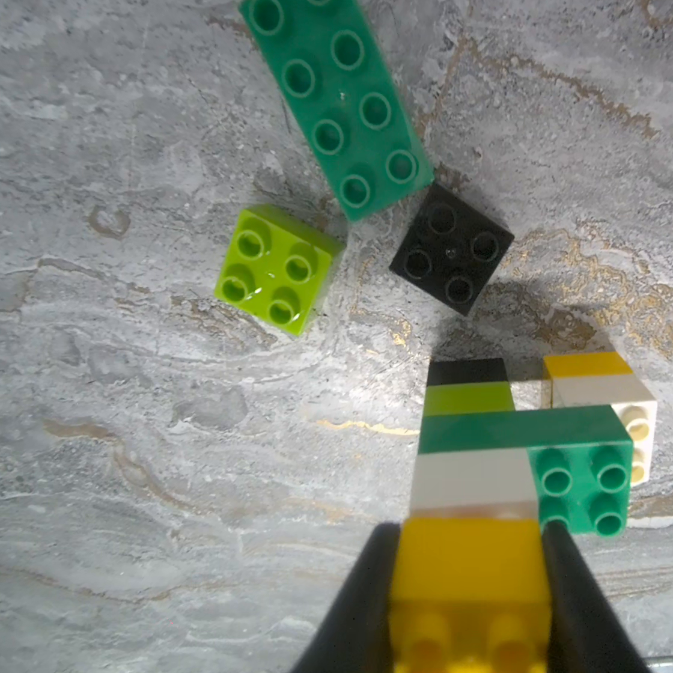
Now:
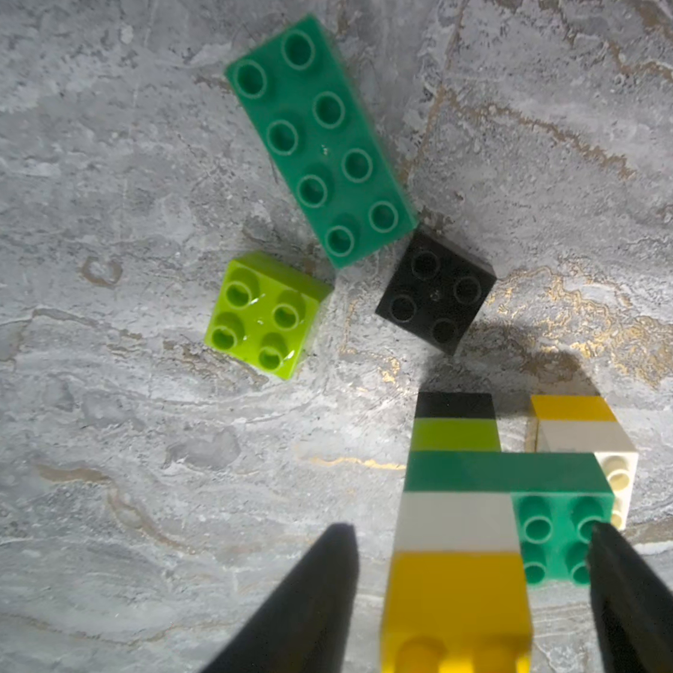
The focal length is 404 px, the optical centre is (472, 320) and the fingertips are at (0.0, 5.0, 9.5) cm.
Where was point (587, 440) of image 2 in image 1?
[604, 393]
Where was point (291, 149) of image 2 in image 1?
[307, 91]
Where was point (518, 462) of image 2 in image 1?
[535, 419]
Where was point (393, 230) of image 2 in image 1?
[411, 181]
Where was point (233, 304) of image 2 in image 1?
[245, 254]
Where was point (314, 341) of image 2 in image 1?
[325, 300]
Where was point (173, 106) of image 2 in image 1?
[184, 47]
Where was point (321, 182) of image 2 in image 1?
[337, 128]
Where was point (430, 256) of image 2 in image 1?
[448, 210]
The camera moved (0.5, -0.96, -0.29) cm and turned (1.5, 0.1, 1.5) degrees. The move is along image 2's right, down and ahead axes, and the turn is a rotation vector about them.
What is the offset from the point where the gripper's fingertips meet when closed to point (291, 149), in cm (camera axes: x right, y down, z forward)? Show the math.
Match in image 1: (307, 91)
Lens distortion: small
Corrected for the turn = (307, 91) rotated by (-1.5, -0.1, -1.5) degrees = (303, 109)
Disparity in y = 109 − 149 = -40 px
Pixels from centre = 109 − 320 = -211 px
Depth = (focal length × move down − pixels from centre × move ahead) ÷ disparity = (404 × (-0.96) − (-211) × (-0.29)) ÷ (-40) = (-387.84 − 61.19) ÷ (-40) = -449.03 ÷ (-40) = 11.2 cm
Right of the camera ≈ -5.0 cm
Down from the camera ≈ -4.4 cm
From the fingertips = (right, down, depth) − fingertips = (-5.0, -4.4, 11.2) − (0.0, 5.0, 9.5) = (-5.0, -9.4, 1.7) cm
Between the fingers? no
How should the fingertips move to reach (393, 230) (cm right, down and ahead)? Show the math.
Match in image 1: (411, 181)
Lens distortion: small, but non-square pixels can throw off triangulation
Depth by eye ≈ 13.4 cm
Right of the camera ≈ -2.6 cm
Down from the camera ≈ -2.8 cm
From the fingertips = (right, down, depth) − fingertips = (-2.6, -2.8, 13.4) − (0.0, 5.0, 9.5) = (-2.6, -7.8, 3.9) cm
Between the fingers? no
